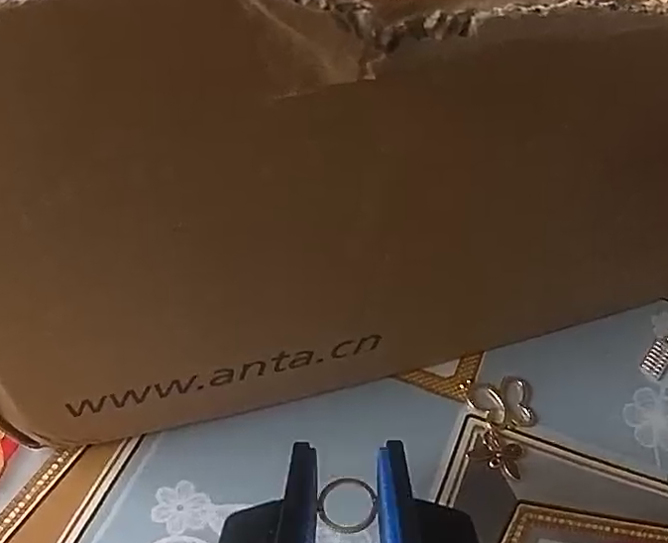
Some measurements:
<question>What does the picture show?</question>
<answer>A gripper's two jaws are on either side of a small ring on a patterned surface, with a large brown cardboard box behind them.</answer>
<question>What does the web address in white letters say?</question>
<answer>The letters are dark rather than white, and they read www.anta.cn.</answer>
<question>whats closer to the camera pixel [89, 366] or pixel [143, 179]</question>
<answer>Pixel [143, 179].</answer>
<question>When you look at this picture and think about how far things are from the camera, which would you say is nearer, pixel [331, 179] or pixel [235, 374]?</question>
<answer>Pixel [331, 179].</answer>
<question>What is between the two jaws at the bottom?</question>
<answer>A small ring</answer>
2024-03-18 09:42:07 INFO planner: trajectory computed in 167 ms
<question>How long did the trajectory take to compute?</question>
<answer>The trajectory was computed in 167 ms.</answer>
